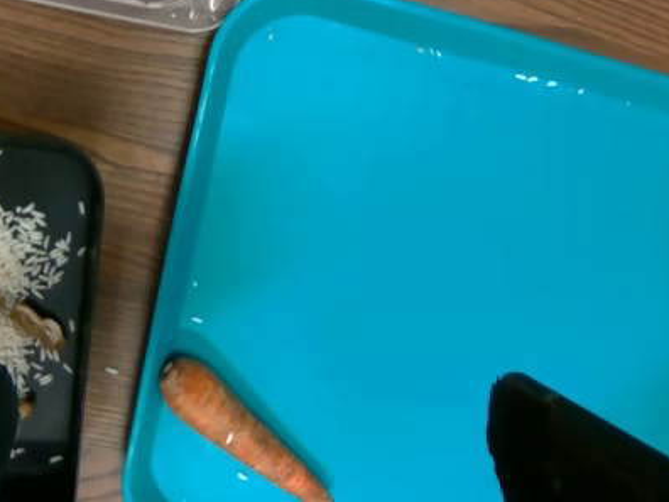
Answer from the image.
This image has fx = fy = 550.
Input: In this image, is the carrot at (206, 406) less than 400 millimetres from the tips of the fingers?
Output: Yes.
Input: Gripper needs to go left or right to reach the black tray at (41, 173)?
Output: Pretty sure it's left.
Input: Determine the axial distance between the fingertips and the black tray at (41, 173). A rough figure will do.
Output: Looks like 166 millimetres.
